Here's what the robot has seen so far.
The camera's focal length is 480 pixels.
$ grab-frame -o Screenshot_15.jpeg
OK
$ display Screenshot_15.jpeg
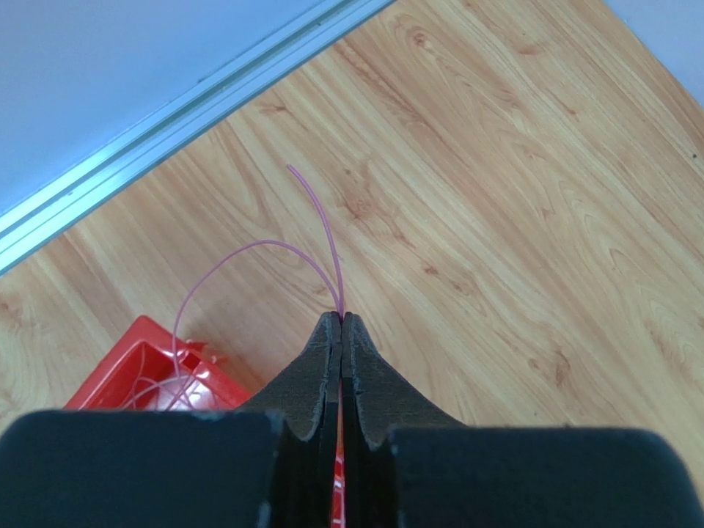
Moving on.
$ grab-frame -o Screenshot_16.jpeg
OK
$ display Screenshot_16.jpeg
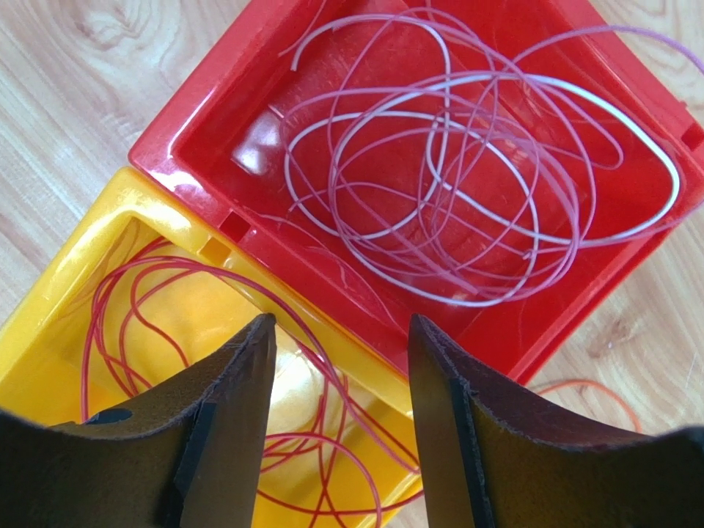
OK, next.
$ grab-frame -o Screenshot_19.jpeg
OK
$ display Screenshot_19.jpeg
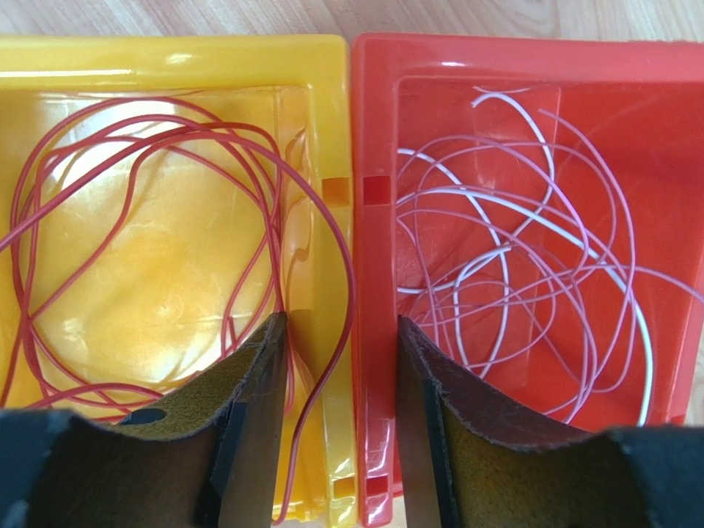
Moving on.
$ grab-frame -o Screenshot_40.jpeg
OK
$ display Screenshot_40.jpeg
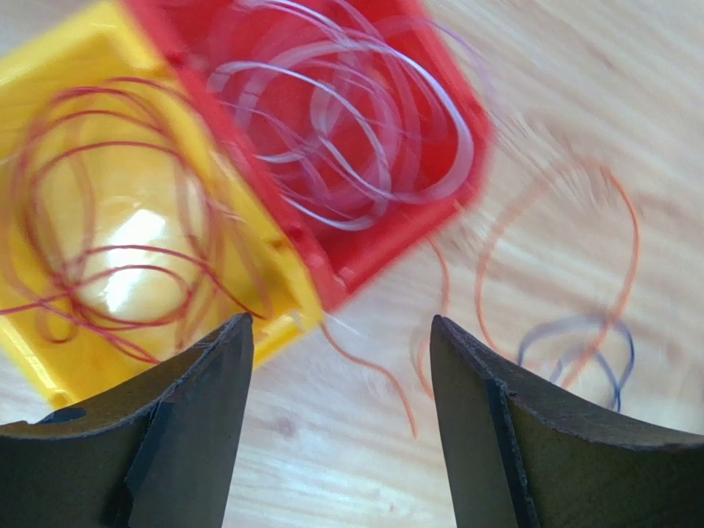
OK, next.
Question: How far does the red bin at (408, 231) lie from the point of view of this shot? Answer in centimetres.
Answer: 27.8

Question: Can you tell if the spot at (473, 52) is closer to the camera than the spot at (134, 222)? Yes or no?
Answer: No

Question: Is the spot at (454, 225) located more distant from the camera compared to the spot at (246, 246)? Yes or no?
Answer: Yes

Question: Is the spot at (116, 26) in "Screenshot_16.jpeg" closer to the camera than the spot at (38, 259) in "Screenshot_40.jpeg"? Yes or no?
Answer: Yes

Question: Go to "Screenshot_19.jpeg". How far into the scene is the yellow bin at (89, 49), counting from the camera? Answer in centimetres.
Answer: 10.9

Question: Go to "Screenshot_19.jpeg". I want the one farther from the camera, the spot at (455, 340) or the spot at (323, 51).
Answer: spot at (455, 340)

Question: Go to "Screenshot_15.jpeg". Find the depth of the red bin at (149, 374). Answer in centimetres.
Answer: 25.8

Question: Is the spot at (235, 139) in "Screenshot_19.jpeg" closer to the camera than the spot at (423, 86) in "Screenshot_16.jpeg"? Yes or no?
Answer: Yes

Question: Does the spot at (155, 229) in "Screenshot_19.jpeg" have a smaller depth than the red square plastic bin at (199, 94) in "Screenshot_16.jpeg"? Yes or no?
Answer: No

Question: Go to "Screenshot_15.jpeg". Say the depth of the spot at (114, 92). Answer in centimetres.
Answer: 33.0

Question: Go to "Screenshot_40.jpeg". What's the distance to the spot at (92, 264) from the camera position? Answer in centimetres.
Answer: 26.3

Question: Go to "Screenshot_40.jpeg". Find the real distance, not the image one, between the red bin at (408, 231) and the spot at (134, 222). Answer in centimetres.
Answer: 15.7

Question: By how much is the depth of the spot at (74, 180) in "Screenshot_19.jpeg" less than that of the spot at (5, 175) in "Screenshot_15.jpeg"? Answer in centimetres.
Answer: 15.5

